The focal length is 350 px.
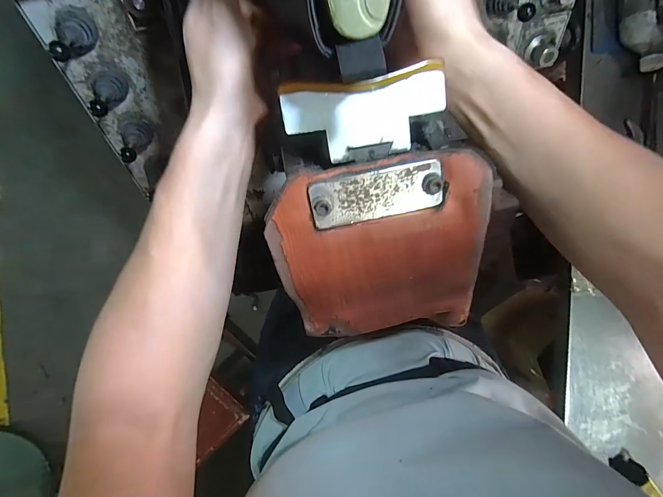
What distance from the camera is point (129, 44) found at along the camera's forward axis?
45.7 cm

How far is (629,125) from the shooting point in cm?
61.1

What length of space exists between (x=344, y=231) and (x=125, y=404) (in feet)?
0.602

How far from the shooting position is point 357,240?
0.754ft

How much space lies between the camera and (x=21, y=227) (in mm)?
1458

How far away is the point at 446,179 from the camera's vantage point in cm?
21.8

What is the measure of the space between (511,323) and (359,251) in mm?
1383

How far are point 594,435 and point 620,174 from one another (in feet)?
2.380

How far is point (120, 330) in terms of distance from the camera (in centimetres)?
23.9

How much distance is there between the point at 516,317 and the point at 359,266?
1.371m

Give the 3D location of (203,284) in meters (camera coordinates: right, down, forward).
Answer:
(-0.093, 0.026, 0.257)

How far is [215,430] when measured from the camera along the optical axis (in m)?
0.977

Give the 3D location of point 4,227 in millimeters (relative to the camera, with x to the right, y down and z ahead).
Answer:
(-1295, -83, 1411)

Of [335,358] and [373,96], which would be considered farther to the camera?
[335,358]

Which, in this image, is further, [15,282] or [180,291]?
[15,282]

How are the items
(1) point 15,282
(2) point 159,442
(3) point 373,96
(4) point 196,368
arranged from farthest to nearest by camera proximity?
(1) point 15,282, (4) point 196,368, (2) point 159,442, (3) point 373,96

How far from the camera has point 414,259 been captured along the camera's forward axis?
0.806ft

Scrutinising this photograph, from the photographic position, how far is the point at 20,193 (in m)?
1.448

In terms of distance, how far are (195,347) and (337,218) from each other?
145mm

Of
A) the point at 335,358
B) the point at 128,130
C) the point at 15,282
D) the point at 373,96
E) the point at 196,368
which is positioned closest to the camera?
the point at 373,96

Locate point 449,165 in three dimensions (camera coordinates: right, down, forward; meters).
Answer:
(0.075, -0.052, 0.215)

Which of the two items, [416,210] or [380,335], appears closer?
[416,210]

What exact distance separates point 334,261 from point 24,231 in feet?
5.797
